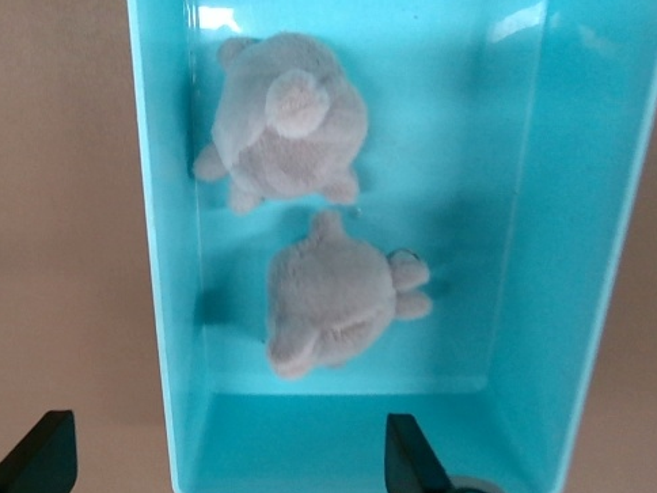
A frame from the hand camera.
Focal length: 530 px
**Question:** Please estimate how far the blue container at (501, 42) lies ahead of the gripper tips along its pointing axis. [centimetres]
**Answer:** 17.8 cm

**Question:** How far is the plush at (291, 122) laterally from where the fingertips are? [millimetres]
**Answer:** right 23 mm

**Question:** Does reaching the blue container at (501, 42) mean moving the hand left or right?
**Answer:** right

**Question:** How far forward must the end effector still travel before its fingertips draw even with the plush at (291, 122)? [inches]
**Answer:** 3.8 in

